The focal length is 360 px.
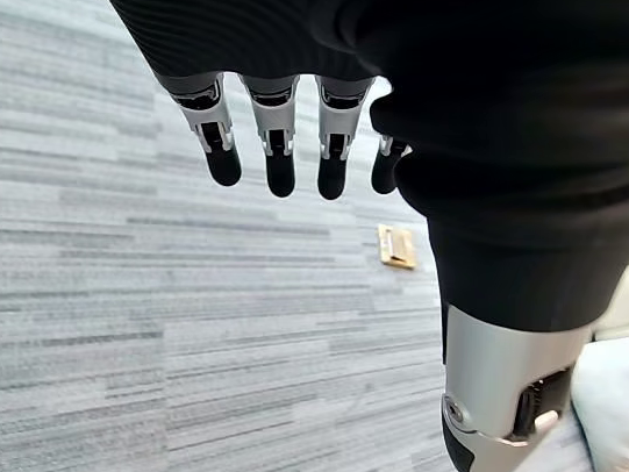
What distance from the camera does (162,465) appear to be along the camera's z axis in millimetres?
521

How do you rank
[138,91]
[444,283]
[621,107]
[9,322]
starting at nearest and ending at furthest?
[621,107]
[444,283]
[9,322]
[138,91]

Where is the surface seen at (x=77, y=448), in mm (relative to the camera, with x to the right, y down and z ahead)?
(-331, 296, 482)

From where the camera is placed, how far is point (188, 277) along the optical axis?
65.3 cm

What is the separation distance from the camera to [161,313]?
0.607 meters

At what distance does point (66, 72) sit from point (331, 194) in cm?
73.3

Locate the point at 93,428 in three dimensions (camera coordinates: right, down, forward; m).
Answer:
(-0.318, 0.277, 0.500)

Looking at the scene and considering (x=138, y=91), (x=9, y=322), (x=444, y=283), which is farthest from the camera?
(x=138, y=91)

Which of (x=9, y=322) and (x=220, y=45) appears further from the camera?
(x=9, y=322)

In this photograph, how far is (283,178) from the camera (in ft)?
0.631

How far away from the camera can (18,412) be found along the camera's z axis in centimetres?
46.9

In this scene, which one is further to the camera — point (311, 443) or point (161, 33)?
point (311, 443)

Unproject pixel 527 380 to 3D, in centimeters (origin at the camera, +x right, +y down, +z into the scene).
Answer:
(4.2, 2.8, 7.0)

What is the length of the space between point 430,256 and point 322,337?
43.4 centimetres

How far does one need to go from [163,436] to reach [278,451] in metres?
0.199

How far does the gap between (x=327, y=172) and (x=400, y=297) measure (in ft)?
2.485

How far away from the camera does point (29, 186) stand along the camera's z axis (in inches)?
23.30

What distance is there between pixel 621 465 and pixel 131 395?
1.217 meters

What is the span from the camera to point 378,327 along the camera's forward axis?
32.58 inches

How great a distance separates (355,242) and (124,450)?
61.7cm

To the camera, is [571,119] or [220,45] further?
[220,45]

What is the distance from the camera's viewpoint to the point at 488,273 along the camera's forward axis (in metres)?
0.061

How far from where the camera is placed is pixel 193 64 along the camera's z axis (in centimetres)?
8.8
